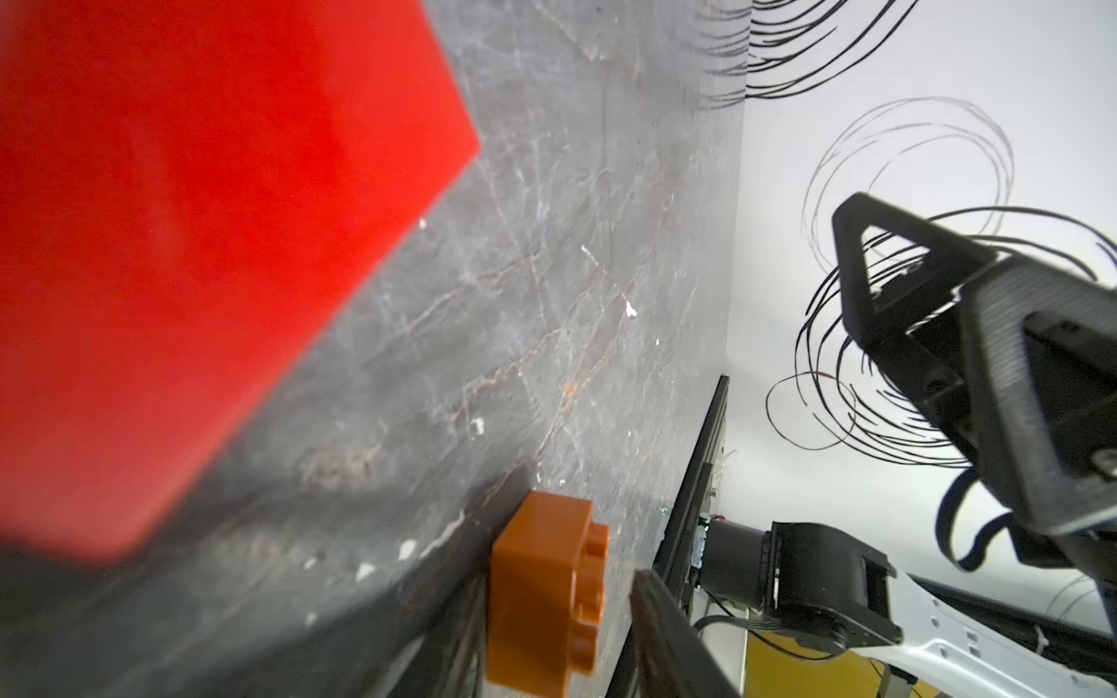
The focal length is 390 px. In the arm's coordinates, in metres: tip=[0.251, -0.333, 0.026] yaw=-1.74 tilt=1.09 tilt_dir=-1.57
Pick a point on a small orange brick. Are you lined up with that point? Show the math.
Small orange brick: pixel (544, 586)
Going straight down, the gripper lands at: (555, 572)
Offset right in the picture ~ -0.011 m
Offset up in the picture ~ 0.008 m (as if seen from straight overhead; perspective puts the point's pixel below the landing spot)
Picture right, in the arm's axes = (cos(yaw), sin(yaw)) = (cos(-1.74), sin(-1.74)) = (-0.168, -0.986)
Picture up, in the arm's axes = (-sin(yaw), cos(yaw)) = (0.986, -0.168)
Move = offset right * picture right + offset up * picture up = -0.011 * (-0.168, -0.986) + 0.008 * (0.986, -0.168) = (0.010, 0.010) m
Target = tip + move = (0.251, -0.333) + (0.010, 0.010) = (0.261, -0.323) m
Distance to move = sqrt(0.010**2 + 0.010**2) = 0.014 m
Lined up (within 0.02 m)? 0.014 < 0.02, so yes
